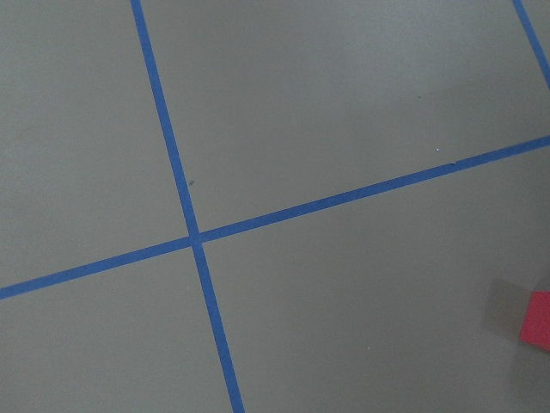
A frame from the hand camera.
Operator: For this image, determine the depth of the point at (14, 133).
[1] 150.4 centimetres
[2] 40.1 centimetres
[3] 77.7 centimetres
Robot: [2] 40.1 centimetres
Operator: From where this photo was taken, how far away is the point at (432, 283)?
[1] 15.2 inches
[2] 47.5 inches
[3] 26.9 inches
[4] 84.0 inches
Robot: [1] 15.2 inches
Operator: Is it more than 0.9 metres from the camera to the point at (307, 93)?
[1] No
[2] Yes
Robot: [1] No
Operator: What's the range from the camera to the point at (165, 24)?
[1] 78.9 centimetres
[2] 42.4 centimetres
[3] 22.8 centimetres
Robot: [2] 42.4 centimetres
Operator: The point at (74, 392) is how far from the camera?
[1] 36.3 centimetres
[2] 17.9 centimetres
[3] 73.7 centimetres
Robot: [1] 36.3 centimetres
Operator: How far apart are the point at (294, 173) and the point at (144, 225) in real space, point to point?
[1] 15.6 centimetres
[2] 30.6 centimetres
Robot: [1] 15.6 centimetres
